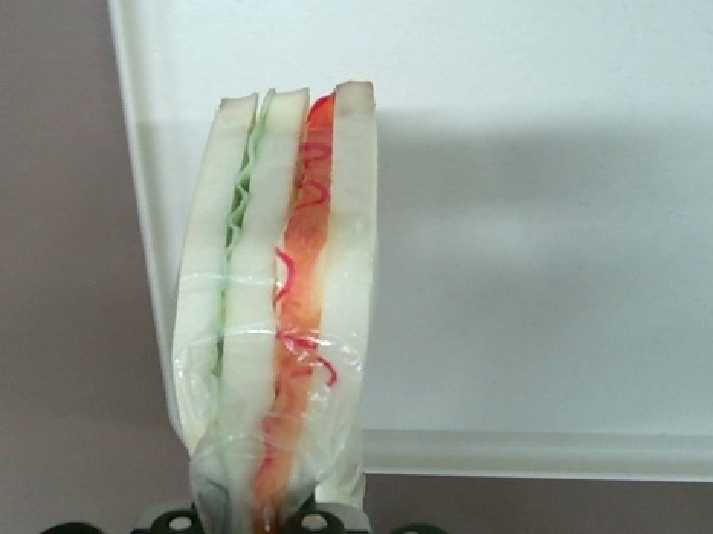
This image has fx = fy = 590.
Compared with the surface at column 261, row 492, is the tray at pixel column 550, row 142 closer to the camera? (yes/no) No.
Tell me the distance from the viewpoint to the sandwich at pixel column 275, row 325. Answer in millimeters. 142 millimeters.
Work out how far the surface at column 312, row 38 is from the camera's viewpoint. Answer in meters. 0.236 meters.
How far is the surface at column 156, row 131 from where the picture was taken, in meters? 0.248 meters.
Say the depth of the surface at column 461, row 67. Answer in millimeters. 239 millimeters.
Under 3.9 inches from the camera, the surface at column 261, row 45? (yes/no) No.
